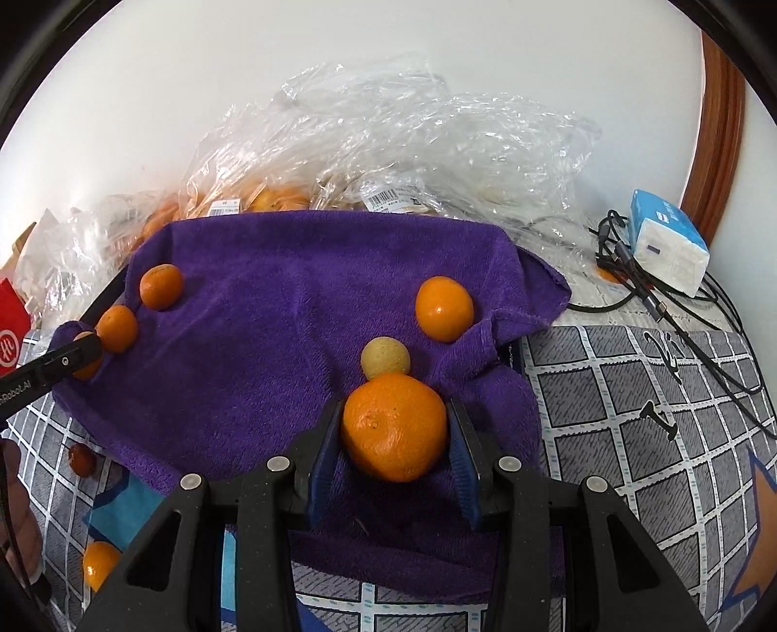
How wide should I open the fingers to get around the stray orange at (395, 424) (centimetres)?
3.9 centimetres
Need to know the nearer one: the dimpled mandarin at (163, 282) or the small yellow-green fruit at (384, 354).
the small yellow-green fruit
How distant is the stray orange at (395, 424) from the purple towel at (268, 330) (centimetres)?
11.5 centimetres
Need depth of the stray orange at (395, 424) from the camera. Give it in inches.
3.8 inches
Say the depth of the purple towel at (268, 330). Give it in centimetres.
17.4 centimetres
